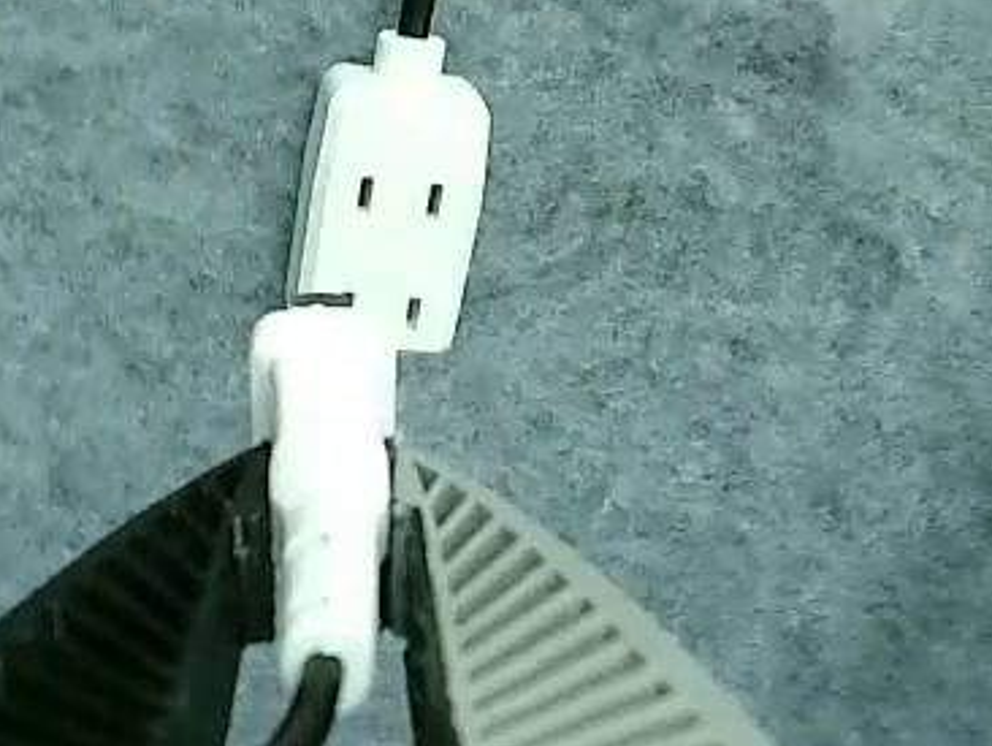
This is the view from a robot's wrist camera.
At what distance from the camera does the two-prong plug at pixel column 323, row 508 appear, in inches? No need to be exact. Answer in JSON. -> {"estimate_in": 5}
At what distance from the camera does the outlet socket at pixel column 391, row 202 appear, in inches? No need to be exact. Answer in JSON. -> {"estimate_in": 8}
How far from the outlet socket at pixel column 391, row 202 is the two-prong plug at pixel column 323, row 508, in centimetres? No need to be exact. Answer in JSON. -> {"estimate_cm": 10}
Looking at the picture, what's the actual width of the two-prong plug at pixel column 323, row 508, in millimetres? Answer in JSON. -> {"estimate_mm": 12}
